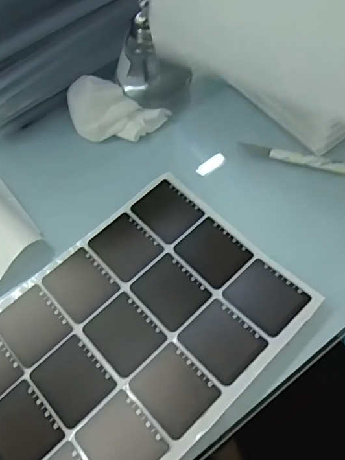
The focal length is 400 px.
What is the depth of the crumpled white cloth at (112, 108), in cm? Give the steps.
Opposite edges: (69, 86), (155, 130)
Physical size ≈ 10.0 cm
Size in the image = sqrt((155 - 69)^2 + (130 - 86)^2) = 97 px
Depth = focal length * physical size / size in the image = 400 * 10.0 / 97 = 41.2 cm
